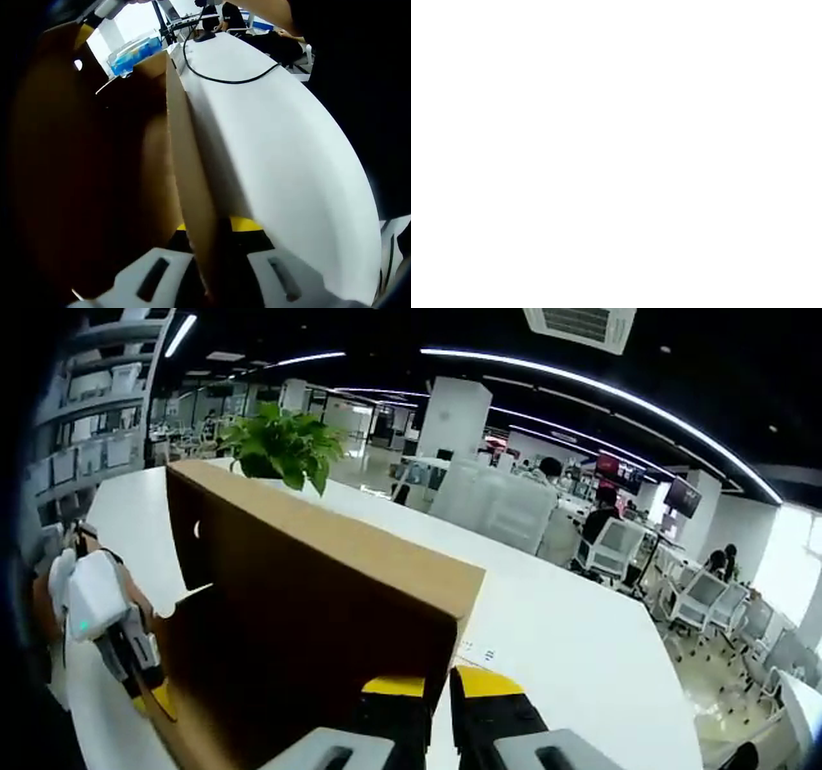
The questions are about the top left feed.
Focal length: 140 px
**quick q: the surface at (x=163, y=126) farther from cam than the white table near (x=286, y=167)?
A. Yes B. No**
A

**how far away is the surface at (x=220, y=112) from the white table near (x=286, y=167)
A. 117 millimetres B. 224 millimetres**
A

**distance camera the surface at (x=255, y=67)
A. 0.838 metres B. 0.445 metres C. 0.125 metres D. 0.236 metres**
D

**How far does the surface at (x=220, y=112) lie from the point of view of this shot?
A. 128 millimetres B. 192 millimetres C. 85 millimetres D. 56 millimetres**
B

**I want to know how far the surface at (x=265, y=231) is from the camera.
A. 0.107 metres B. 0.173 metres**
A

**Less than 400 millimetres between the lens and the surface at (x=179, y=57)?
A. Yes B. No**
A

